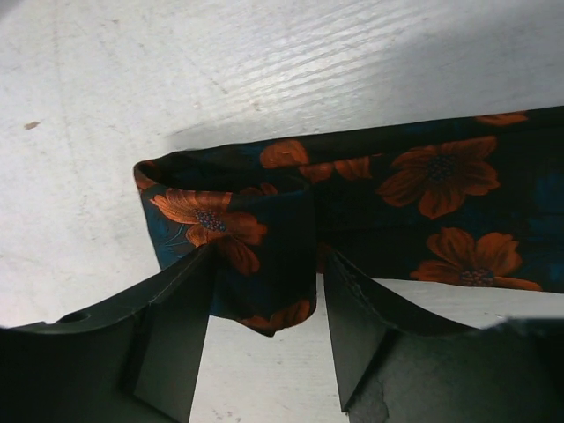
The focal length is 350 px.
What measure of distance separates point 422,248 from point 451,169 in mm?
36

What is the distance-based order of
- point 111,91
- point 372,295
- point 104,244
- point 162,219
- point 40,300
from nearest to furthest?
point 372,295 → point 162,219 → point 111,91 → point 104,244 → point 40,300

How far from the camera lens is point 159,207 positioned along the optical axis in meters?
0.146

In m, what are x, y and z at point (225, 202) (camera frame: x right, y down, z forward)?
(-0.020, -0.005, 0.126)

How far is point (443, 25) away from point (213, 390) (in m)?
0.252

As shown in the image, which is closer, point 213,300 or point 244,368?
point 213,300

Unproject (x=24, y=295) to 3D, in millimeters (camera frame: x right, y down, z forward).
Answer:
(-207, 65, 276)

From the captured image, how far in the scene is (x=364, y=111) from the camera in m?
0.145

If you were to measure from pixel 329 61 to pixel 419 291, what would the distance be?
114 millimetres

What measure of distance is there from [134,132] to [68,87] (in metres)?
0.046

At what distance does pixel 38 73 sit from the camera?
191 mm

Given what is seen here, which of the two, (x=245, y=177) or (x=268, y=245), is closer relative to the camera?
(x=268, y=245)

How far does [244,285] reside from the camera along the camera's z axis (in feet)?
0.453

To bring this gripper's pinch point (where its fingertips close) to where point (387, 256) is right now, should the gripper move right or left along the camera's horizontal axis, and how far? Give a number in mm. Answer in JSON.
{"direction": "right", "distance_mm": 54}

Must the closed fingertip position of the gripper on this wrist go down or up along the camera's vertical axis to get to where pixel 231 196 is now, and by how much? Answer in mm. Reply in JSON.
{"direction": "up", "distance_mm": 24}

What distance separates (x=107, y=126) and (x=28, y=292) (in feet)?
0.567

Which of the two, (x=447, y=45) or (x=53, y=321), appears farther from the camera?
(x=53, y=321)

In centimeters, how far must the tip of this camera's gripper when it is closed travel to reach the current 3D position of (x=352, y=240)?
3.9

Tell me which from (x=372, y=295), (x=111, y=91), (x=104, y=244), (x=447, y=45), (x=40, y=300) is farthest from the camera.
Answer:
(x=40, y=300)

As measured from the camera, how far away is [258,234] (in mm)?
127

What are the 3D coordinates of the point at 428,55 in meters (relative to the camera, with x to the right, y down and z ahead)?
(0.056, -0.061, 0.131)

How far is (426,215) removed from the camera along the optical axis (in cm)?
14.2

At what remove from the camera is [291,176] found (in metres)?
0.154

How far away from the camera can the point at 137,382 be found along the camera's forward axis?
7.2 cm

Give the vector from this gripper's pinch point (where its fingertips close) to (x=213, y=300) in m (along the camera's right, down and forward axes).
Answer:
(-0.024, 0.019, 0.000)

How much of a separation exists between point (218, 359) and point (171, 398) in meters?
0.145

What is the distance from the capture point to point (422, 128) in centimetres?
13.8
